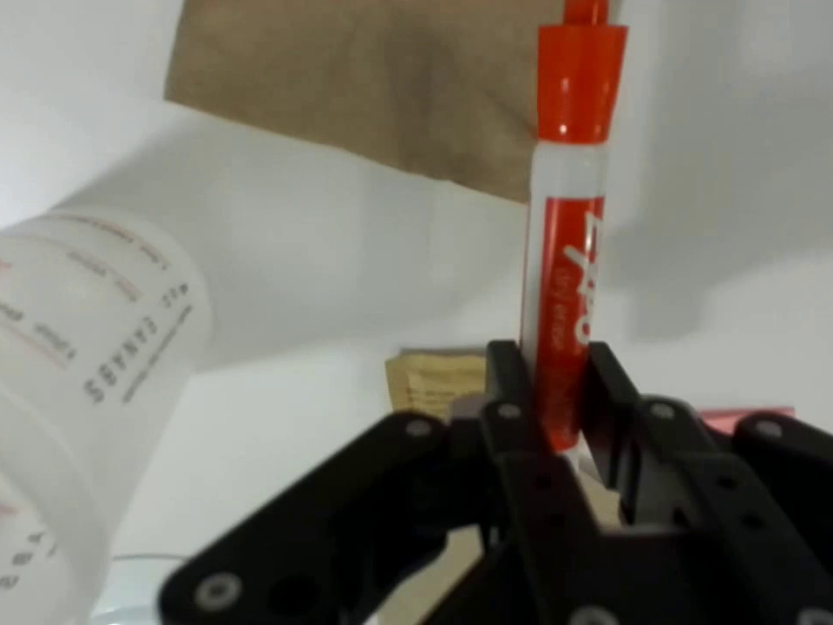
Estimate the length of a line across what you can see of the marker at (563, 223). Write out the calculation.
Real size ≈ 1.6 cm
Edges: (527, 219), (600, 227)
Size in the image = sqrt((600 - 527)^2 + (227 - 219)^2) = 73 px
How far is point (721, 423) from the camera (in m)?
0.235
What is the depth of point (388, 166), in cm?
18.5
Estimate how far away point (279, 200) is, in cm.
19.4
